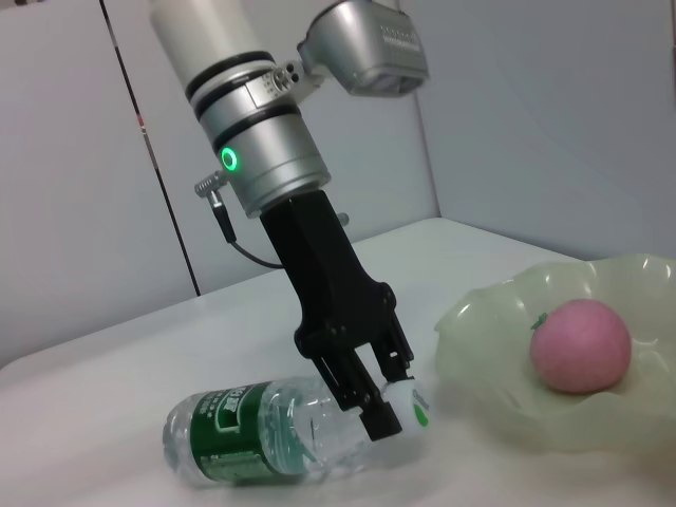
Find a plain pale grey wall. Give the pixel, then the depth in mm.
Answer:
(549, 95), 637 mm

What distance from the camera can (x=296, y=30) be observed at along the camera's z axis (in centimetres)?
80.6

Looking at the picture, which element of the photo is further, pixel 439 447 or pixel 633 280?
pixel 633 280

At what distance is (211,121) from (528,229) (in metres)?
0.48

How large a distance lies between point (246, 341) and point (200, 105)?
347 millimetres

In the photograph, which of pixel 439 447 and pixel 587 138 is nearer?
pixel 439 447

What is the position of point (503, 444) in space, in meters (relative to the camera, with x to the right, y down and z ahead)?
(0.101, 0.121, 0.412)

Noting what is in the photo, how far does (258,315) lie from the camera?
2.348 ft

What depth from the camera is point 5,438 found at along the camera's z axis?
57.1 cm

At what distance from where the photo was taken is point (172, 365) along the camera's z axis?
0.64 metres

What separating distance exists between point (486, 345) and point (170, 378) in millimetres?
306

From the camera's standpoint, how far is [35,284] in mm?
781

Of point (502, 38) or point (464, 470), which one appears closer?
point (464, 470)

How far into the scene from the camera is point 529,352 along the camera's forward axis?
1.487 ft

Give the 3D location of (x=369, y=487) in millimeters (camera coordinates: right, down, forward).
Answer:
(15, 145, 401)

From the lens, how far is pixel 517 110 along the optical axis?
688 mm

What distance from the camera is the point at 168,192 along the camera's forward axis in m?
0.81

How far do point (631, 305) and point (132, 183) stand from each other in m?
0.58
